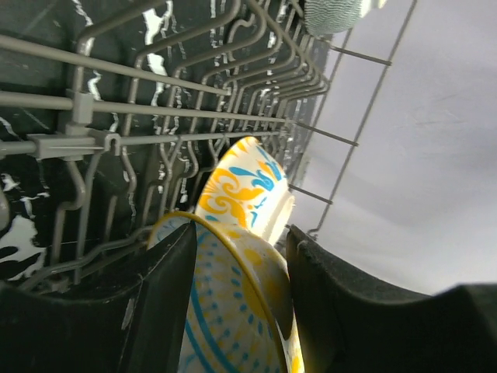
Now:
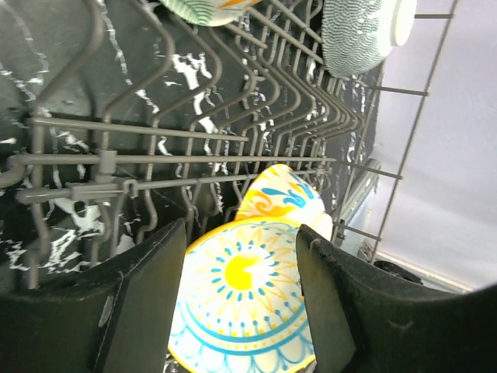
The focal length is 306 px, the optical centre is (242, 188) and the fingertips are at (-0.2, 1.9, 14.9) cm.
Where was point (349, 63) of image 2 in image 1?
[329, 20]
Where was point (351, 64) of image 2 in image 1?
[331, 21]
